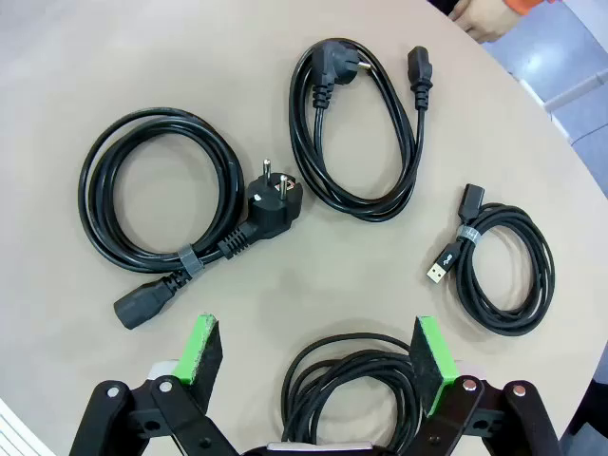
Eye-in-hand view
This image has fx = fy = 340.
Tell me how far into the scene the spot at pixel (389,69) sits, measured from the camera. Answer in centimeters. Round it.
29

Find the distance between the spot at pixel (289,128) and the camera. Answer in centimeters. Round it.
26

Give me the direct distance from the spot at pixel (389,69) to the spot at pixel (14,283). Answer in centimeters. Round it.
38

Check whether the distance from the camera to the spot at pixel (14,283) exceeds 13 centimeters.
Yes

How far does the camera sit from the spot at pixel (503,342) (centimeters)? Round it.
28

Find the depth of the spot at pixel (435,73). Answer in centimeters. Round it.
30

